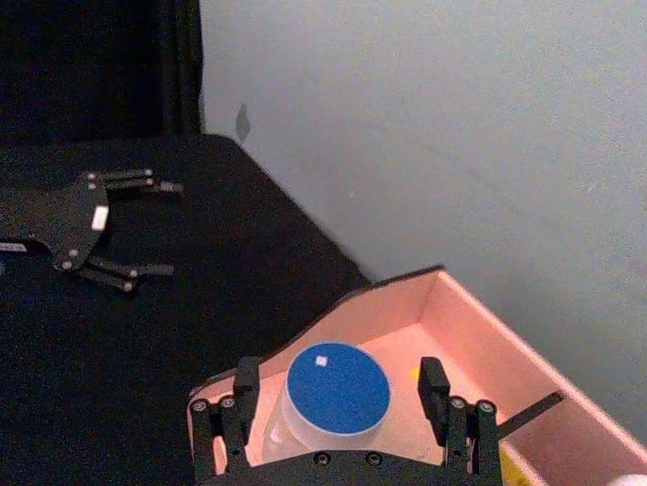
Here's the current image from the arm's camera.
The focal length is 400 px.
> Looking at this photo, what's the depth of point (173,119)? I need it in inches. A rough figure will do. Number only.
34
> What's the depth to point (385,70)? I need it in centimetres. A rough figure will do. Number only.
39
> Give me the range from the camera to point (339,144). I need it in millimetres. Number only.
493
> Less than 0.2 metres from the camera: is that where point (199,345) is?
no
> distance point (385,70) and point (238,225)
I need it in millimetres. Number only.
277
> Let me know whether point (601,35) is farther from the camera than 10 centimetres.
yes
